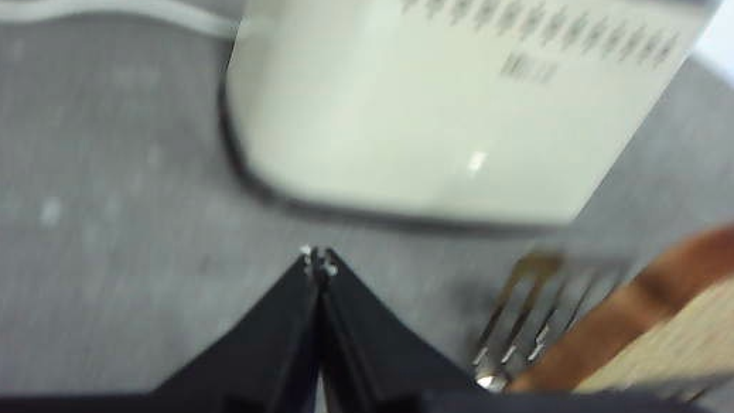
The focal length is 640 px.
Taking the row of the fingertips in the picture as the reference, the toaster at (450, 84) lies above it.
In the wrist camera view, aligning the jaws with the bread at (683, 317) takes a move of 0.128 m right and 0.066 m down.
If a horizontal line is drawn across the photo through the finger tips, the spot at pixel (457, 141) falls above it.
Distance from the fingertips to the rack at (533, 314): 0.282 m.
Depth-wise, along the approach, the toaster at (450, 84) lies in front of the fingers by 0.203 m.
